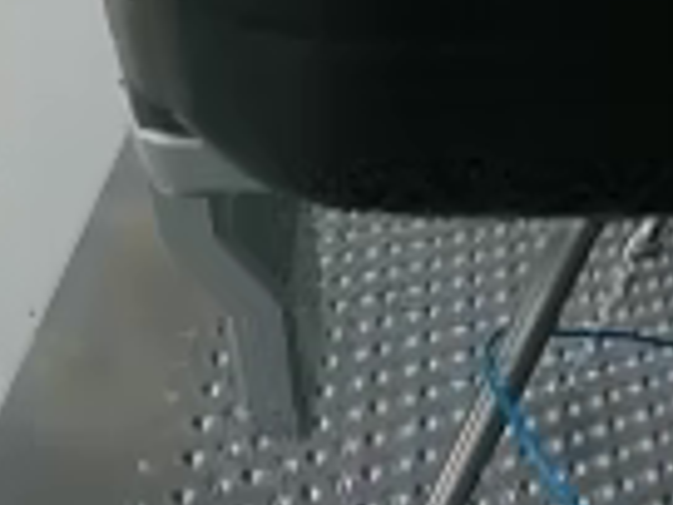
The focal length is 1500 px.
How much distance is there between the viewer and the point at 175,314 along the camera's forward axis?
1.823 feet

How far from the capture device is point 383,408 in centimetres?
54.8

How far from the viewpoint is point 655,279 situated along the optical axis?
27.92 inches

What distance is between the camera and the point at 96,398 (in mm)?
501

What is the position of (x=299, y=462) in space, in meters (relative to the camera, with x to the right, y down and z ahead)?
(-0.012, 0.071, 0.505)

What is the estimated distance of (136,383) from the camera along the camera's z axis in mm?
514

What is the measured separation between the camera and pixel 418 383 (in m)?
0.569

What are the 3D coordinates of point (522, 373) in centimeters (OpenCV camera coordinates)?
(5.0, 3.3, 40.2)

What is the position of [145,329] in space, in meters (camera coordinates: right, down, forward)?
(-0.067, 0.028, 0.542)

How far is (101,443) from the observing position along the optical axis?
1.583 ft

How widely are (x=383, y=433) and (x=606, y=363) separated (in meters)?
0.135

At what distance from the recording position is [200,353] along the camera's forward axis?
0.541 meters

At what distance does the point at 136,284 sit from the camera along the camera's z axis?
1.851 feet
